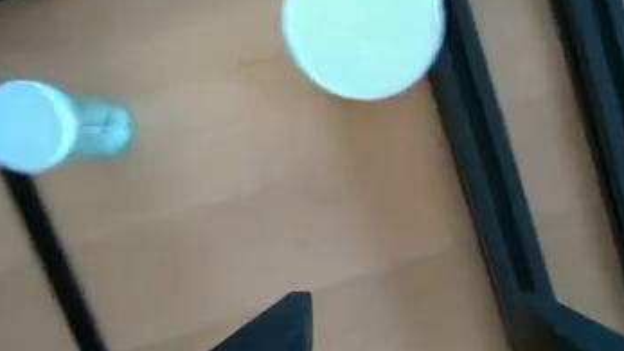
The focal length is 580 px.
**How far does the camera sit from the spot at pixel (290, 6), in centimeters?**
Roughly 16.7 centimetres

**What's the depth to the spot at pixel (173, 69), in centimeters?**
Roughly 23.8 centimetres

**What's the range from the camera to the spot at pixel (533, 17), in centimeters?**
Roughly 22.5 centimetres

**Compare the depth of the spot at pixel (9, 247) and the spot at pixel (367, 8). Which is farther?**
The spot at pixel (9, 247)

